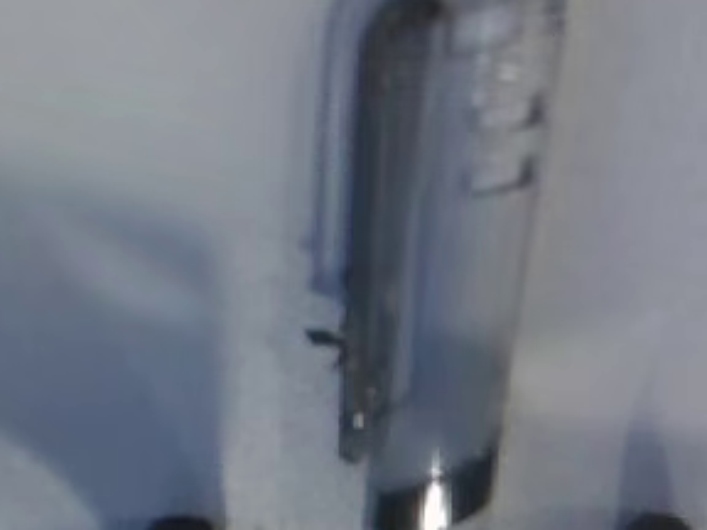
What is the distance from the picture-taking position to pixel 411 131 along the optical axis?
0.092m

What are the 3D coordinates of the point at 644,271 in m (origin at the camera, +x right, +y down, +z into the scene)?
(0.025, 0.001, 0.105)

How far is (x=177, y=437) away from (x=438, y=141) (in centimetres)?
3.9

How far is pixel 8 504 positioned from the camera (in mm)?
114

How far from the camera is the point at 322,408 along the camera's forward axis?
110 millimetres

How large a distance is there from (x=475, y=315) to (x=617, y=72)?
2.3 centimetres

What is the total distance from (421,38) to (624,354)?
0.037 metres

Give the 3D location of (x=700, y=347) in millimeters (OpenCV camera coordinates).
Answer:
(31, 7, 108)

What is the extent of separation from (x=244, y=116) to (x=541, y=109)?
0.024m

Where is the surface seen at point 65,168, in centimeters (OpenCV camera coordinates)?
(-2.4, -0.8, 10.0)

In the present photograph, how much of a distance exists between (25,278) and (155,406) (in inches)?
0.64

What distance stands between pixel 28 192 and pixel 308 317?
0.084ft

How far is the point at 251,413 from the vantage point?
110 mm

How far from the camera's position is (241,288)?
105 mm

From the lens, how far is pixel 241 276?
0.105m

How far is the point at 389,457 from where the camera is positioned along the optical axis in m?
0.103

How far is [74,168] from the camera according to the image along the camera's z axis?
0.100m

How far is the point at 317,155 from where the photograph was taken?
0.100 m
